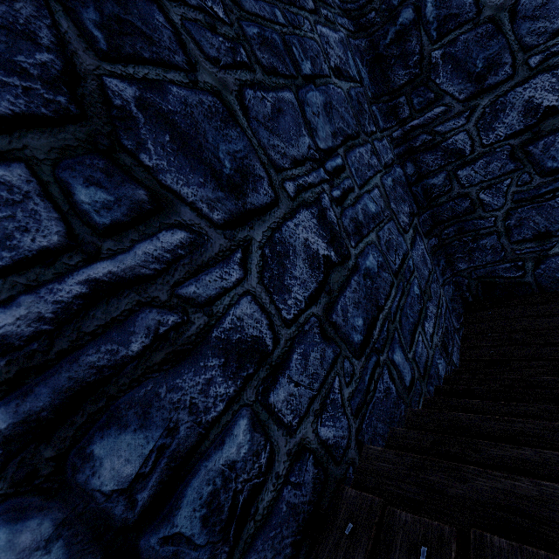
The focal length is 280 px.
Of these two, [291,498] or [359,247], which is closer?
[291,498]

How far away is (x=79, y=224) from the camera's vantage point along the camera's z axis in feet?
3.14

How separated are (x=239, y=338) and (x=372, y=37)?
4.56m

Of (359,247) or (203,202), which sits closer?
(203,202)

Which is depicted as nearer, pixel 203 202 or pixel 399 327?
pixel 203 202

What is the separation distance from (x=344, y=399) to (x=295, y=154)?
1764mm

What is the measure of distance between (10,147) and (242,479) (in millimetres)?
1480

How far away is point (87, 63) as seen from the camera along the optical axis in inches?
42.7

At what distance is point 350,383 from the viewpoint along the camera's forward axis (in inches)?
77.7

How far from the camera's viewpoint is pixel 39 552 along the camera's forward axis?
74 cm

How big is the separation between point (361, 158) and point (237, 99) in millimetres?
1729

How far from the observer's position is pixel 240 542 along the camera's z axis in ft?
3.76

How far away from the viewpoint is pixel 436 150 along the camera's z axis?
13.5 feet

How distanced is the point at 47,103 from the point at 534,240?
17.7 ft

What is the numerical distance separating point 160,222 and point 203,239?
209mm

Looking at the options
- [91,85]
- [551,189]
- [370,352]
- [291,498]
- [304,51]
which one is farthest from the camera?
[551,189]

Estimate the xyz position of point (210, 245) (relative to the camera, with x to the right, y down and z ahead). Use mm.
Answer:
(-327, -161, 1335)

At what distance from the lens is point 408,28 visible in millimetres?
3643

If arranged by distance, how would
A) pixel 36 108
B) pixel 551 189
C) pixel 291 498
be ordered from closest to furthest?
pixel 36 108 < pixel 291 498 < pixel 551 189

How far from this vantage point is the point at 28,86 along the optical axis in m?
0.93

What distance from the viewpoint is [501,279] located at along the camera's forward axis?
4.46 metres

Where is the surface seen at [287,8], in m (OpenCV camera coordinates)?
(0.07, -2.36, 2.43)

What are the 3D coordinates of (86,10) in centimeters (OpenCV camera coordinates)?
(-77, -108, 112)
